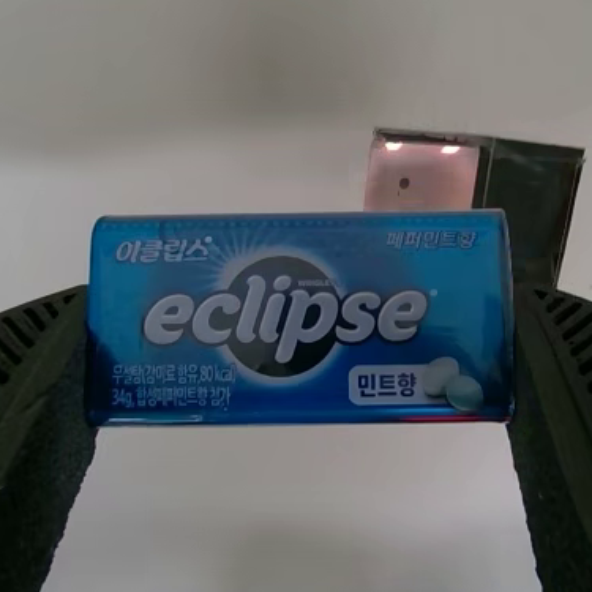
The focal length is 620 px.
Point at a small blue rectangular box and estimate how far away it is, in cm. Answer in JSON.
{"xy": [340, 316], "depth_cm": 10.5}
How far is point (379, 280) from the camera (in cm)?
10.6
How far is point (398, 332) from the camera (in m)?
0.105
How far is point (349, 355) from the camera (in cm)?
10.4
